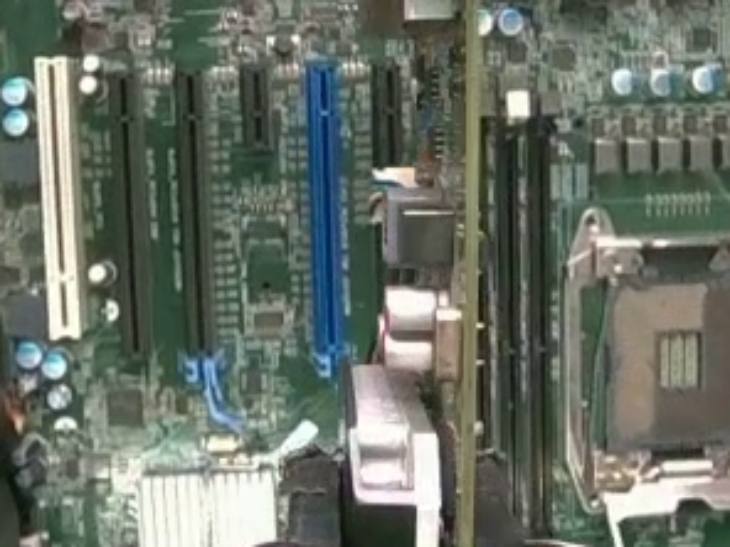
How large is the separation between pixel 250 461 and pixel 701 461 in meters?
0.148

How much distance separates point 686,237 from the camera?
317 mm

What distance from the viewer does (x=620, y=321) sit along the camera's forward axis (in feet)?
1.058

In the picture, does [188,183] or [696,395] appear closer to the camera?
[188,183]

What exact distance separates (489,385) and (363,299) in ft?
0.166

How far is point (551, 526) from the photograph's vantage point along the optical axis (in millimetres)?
330

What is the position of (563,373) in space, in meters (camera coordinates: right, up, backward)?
(0.065, -0.032, -0.324)

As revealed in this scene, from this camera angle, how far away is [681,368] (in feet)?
1.079

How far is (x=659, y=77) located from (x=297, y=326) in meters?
0.140

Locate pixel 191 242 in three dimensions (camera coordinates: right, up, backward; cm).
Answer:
(-5.4, 1.0, -30.2)

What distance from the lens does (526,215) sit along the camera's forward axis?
31.4 cm

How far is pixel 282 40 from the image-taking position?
297mm

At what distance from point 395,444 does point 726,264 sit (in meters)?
0.222

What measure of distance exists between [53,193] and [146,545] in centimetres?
11.7

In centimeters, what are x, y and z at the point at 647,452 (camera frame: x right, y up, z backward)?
(9.3, -5.9, -32.9)

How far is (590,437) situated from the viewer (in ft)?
1.075

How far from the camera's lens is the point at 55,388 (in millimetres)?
309

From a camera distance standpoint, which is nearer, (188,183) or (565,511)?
(188,183)

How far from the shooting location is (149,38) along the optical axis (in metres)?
0.296

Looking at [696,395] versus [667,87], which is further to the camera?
[696,395]

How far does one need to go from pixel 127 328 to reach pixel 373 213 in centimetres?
8.5
